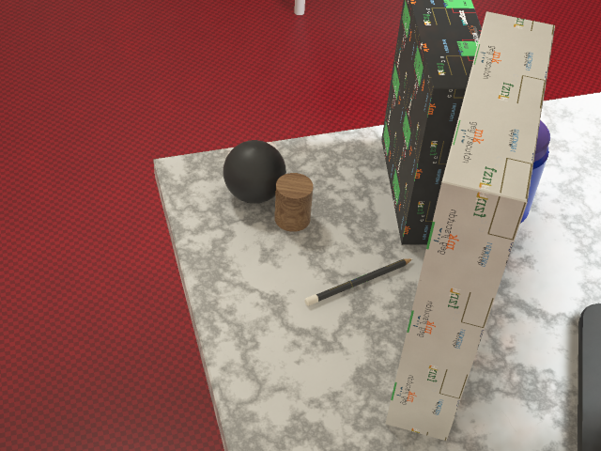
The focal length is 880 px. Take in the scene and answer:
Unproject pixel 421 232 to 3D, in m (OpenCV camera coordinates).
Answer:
(0.123, 0.007, 0.898)

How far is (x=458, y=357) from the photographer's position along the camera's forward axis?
0.670 metres

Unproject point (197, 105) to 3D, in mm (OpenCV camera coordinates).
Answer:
(-249, -290, 2129)

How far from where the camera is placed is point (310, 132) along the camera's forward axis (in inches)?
81.95

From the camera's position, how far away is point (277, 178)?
90.6 cm

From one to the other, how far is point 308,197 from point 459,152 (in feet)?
1.085

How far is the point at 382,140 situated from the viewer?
1.016 metres

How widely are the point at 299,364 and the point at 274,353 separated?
0.025 metres

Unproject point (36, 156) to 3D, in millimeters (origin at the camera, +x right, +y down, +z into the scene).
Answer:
(-594, -155, 1975)

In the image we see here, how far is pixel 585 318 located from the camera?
844mm

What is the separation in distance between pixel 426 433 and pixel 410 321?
5.80 inches

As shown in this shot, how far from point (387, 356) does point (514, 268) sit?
0.588 feet

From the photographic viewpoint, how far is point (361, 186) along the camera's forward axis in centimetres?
96.8

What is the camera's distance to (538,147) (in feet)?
2.832

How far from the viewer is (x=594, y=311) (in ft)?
2.790

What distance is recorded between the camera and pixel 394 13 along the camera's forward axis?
2.455 metres

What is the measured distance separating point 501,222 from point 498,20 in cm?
20.1

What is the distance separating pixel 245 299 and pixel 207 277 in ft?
0.153
